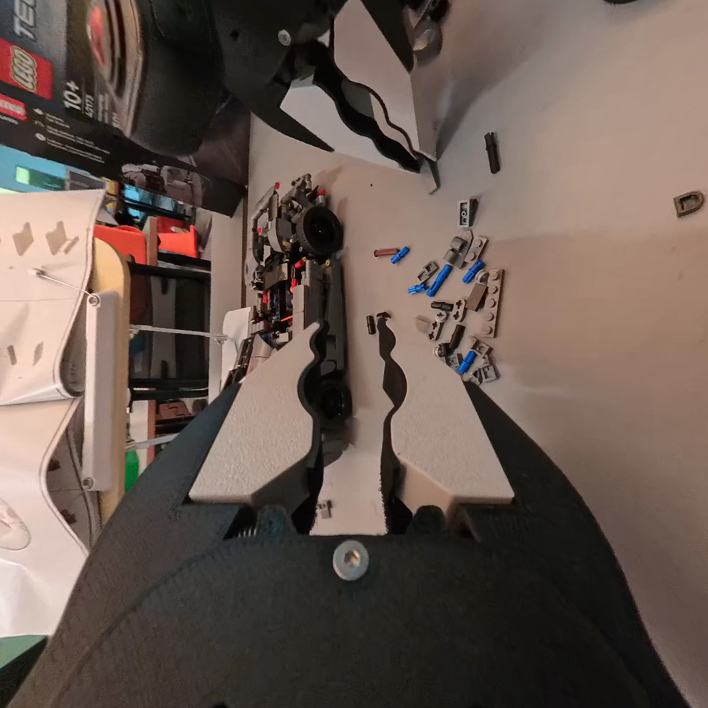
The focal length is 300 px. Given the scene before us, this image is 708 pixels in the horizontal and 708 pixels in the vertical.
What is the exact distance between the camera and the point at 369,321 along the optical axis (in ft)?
0.82

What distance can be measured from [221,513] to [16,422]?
1.323ft

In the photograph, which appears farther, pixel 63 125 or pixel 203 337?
pixel 203 337

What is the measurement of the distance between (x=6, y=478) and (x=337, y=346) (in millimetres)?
347

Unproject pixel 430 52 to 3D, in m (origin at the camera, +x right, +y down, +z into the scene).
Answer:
(0.055, -0.215, 0.211)

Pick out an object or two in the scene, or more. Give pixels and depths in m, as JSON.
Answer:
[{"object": "half-built grey car", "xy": [302, 276], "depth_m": 0.266}]

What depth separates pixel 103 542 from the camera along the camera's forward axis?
0.181 feet

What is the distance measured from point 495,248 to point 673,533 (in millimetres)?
156

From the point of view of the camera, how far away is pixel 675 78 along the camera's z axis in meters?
0.12

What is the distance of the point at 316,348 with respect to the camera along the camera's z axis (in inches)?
4.52

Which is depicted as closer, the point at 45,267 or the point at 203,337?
the point at 45,267

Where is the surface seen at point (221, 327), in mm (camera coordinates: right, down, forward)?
(-243, -49, 542)

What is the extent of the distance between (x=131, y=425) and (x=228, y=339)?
1.59 meters

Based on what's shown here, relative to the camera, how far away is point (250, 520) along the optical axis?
0.06 m

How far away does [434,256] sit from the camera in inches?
8.29

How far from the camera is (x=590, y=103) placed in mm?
146

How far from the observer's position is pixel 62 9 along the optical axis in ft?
1.03
